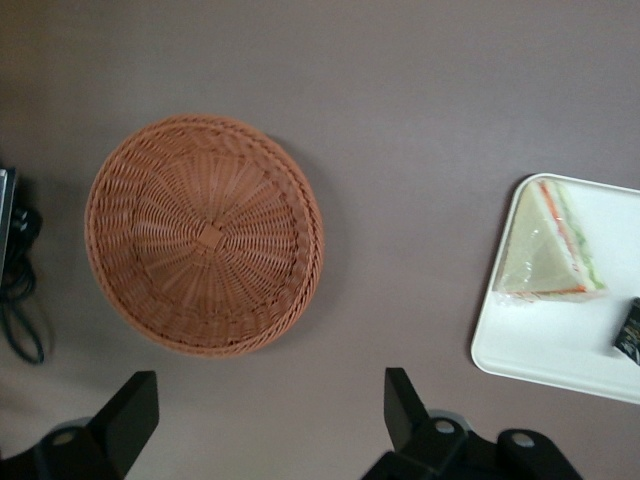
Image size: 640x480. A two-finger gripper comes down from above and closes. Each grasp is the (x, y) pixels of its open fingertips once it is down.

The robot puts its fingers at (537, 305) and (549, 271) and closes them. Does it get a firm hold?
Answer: Yes

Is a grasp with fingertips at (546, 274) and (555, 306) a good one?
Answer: Yes

